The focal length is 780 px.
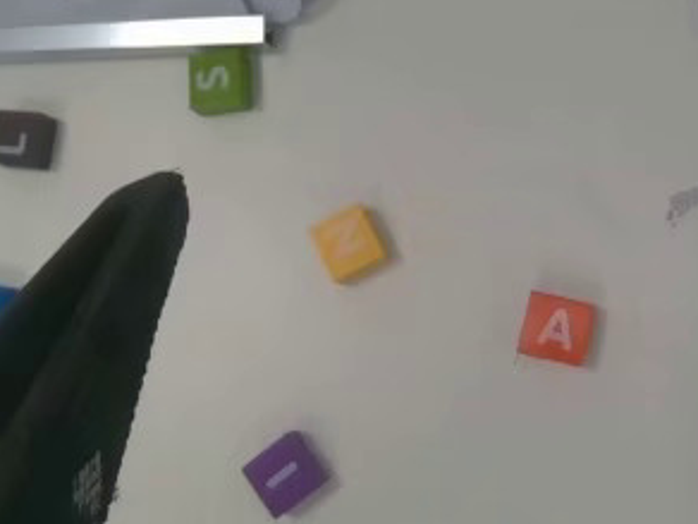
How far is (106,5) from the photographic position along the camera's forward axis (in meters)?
0.421

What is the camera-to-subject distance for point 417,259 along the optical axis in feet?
1.280

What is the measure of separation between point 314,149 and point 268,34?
0.229 feet

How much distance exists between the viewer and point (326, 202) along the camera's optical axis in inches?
15.98

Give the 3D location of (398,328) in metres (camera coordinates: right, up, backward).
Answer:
(0.025, -0.033, -0.388)

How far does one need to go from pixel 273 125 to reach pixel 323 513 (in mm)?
201

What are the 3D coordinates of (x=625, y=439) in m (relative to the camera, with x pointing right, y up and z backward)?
(0.129, -0.083, -0.355)

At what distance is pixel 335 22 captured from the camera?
416 mm

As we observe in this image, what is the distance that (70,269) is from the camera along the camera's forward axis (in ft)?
0.369

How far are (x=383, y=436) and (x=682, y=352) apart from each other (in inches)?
5.84

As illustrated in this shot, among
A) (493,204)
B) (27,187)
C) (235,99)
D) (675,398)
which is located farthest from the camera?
(27,187)

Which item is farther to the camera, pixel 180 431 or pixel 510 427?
pixel 180 431

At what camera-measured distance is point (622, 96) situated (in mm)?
374

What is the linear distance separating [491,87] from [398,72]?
0.163ft

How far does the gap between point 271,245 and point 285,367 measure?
0.063 meters

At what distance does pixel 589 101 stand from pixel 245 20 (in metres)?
0.184

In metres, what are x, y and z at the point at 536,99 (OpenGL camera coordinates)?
(0.095, 0.082, -0.385)

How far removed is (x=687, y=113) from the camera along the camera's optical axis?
365 millimetres

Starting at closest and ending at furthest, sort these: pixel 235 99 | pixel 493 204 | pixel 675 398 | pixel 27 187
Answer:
pixel 675 398
pixel 493 204
pixel 235 99
pixel 27 187

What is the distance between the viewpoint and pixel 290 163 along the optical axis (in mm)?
413

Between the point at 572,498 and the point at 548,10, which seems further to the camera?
the point at 548,10

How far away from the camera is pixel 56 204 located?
0.445 meters

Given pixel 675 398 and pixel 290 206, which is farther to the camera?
pixel 290 206
